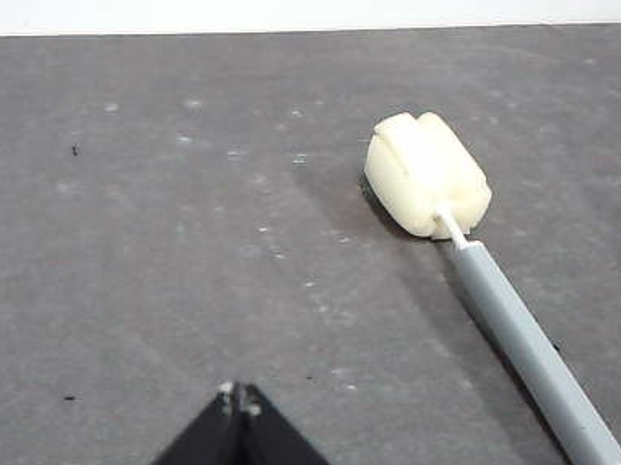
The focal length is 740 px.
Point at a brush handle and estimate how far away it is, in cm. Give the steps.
Position in the image: (594, 451)
Edge pixels: (539, 404), (576, 381)
Size in pixels = sqrt((576 - 539)**2 + (404 - 381)**2) = 44 px
Real size ~ 1.7 cm
Distance from the camera = focal length * real size / size in pixels = 740 * 1.7 / 44 = 28.6 cm
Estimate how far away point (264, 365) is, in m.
0.32
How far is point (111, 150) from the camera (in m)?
0.51
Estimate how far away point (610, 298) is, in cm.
37.6
